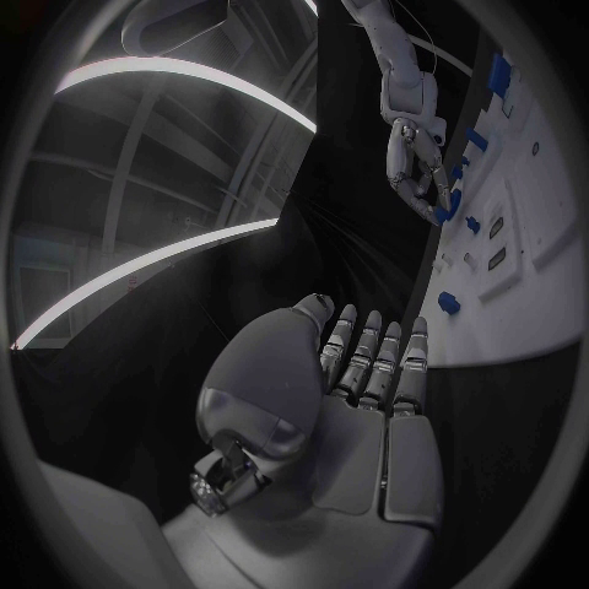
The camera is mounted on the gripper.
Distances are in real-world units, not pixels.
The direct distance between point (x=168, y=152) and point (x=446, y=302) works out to 2.34 m.
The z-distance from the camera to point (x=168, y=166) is 1.39 m.
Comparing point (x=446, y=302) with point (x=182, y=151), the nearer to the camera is point (x=446, y=302).
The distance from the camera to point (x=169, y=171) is 1.44 m.
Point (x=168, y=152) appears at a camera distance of 1.29 m.
